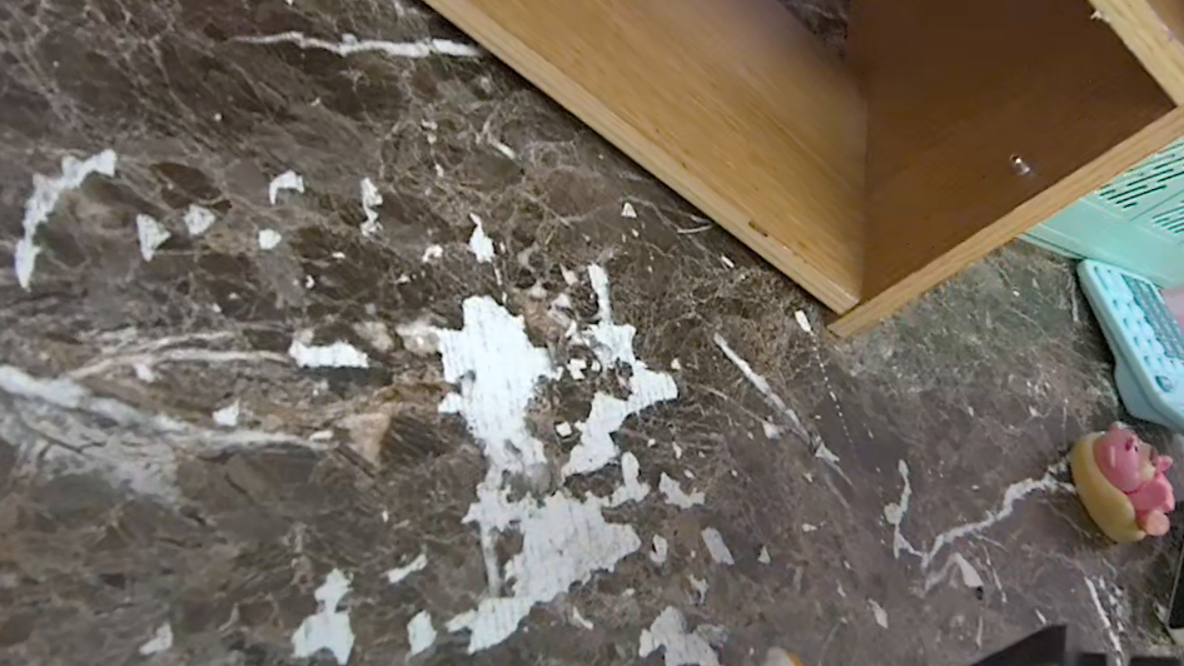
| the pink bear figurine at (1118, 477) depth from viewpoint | 0.470 meters |
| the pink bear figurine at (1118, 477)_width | 0.049 meters |
